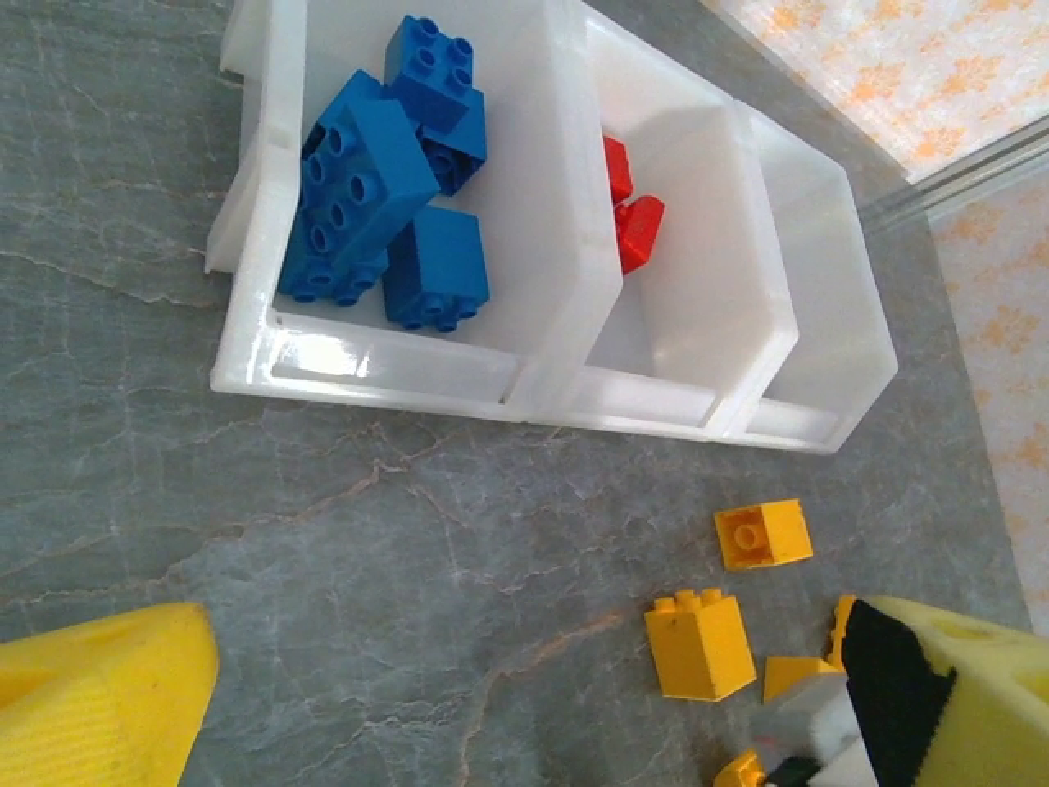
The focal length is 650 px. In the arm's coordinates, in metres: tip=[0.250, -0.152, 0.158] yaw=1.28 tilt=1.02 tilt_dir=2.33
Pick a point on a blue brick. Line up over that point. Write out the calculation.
Blue brick: at (435, 282)
Where the gripper would land: (235, 644)
Offset right in the picture ≈ 0.045 m
Offset up in the picture ≈ 0.130 m
Picture right, in the arm's axes = (cos(yaw), sin(yaw)) = (cos(1.28), sin(1.28)) = (0.287, 0.958)
Picture up, in the arm's axes = (-sin(yaw), cos(yaw)) = (-0.958, 0.287)
Move = offset right × picture right + offset up × picture up = 0.045 × (0.287, 0.958) + 0.130 × (-0.958, 0.287) = (-0.112, 0.080) m
New position = tip + move = (0.250, -0.152) + (-0.112, 0.080) = (0.138, -0.072) m
Distance to move = √((-0.112)² + 0.080²) = 0.138 m
Lined up before the move (within 0.02 m)? 0.138 ≥ 0.02, so no
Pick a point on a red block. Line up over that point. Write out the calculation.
Red block: at (640, 220)
Where the gripper would land: (235, 644)
Offset right in the picture ≈ 0.163 m
Offset up in the picture ≈ 0.211 m
Picture right, in the arm's axes = (cos(yaw), sin(yaw)) = (cos(1.28), sin(1.28)) = (0.287, 0.958)
Picture up, in the arm's axes = (-sin(yaw), cos(yaw)) = (-0.958, 0.287)
Move = offset right × picture right + offset up × picture up = 0.163 × (0.287, 0.958) + 0.211 × (-0.958, 0.287) = (-0.155, 0.217) m
New position = tip + move = (0.250, -0.152) + (-0.155, 0.217) = (0.095, 0.065) m
Distance to move = √((-0.155)² + 0.217²) = 0.267 m
Lined up before the move (within 0.02 m)? 0.267 ≥ 0.02, so no
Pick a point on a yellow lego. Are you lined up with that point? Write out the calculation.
Yellow lego: at (697, 635)
Where the gripper would land: (235, 644)
Offset right in the picture ≈ 0.187 m
Offset up in the picture ≈ 0.005 m
Picture right, in the arm's axes = (cos(yaw), sin(yaw)) = (cos(1.28), sin(1.28)) = (0.287, 0.958)
Picture up, in the arm's axes = (-sin(yaw), cos(yaw)) = (-0.958, 0.287)
Move = offset right × picture right + offset up × picture up = 0.187 × (0.287, 0.958) + 0.005 × (-0.958, 0.287) = (0.049, 0.181) m
New position = tip + move = (0.250, -0.152) + (0.049, 0.181) = (0.299, 0.029) m
Distance to move = √(0.049² + 0.181²) = 0.188 m
Lined up (within 0.02 m)? 0.188 ≥ 0.02, so no
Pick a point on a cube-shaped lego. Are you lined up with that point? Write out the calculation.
Cube-shaped lego: at (766, 533)
Where the gripper would land: (235, 644)
Offset right in the picture ≈ 0.254 m
Offset up in the picture ≈ 0.056 m
Picture right, in the arm's axes = (cos(yaw), sin(yaw)) = (cos(1.28), sin(1.28)) = (0.287, 0.958)
Picture up, in the arm's axes = (-sin(yaw), cos(yaw)) = (-0.958, 0.287)
Move = offset right × picture right + offset up × picture up = 0.254 × (0.287, 0.958) + 0.056 × (-0.958, 0.287) = (0.019, 0.259) m
New position = tip + move = (0.250, -0.152) + (0.019, 0.259) = (0.269, 0.107) m
Distance to move = √(0.019² + 0.259²) = 0.260 m
Lined up (within 0.02 m)? 0.260 ≥ 0.02, so no
